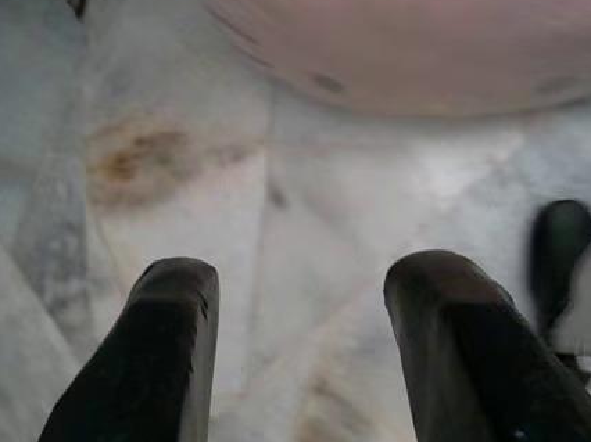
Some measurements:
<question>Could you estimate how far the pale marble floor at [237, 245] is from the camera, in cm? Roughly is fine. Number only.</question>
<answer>69</answer>
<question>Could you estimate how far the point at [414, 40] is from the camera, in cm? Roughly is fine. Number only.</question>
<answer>41</answer>
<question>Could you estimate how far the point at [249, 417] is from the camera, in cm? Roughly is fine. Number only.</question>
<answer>71</answer>
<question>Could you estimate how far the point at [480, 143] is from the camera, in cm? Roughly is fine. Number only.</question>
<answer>61</answer>
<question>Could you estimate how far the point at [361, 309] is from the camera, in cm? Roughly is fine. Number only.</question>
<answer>66</answer>
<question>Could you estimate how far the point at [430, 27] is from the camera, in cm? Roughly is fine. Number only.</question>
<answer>39</answer>
